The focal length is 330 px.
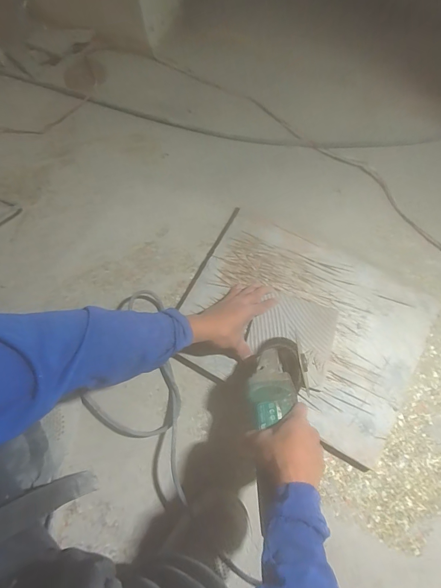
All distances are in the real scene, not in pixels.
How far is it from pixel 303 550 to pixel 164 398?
34.5cm

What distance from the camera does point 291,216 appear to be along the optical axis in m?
0.666

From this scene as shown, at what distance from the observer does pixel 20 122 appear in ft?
2.579

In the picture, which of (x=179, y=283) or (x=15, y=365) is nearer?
(x=15, y=365)

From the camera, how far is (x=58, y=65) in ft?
2.726

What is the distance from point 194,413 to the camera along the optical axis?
58.1 centimetres

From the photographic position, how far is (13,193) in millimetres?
733

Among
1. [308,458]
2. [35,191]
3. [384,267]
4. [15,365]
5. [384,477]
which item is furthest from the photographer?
[35,191]

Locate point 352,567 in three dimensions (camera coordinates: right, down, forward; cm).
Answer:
(20.7, 42.7, 50.6)

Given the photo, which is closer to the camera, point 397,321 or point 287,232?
point 397,321

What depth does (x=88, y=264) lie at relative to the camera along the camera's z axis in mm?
683

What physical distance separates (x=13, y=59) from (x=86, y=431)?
88.3 centimetres

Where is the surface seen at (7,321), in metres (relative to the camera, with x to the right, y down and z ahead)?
(-0.193, 0.025, 0.304)

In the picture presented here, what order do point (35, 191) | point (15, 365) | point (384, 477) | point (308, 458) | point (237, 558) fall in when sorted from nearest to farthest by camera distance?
1. point (15, 365)
2. point (308, 458)
3. point (237, 558)
4. point (384, 477)
5. point (35, 191)

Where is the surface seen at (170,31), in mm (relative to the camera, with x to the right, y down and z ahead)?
(-131, -693, 878)

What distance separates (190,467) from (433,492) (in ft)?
1.331

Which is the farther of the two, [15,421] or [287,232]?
[287,232]

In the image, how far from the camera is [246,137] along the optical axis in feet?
2.498

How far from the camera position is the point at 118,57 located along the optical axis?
33.06 inches

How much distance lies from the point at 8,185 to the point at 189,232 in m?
0.417

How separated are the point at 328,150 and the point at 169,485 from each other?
0.739 m

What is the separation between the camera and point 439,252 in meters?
0.662

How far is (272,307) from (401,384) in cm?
26.0
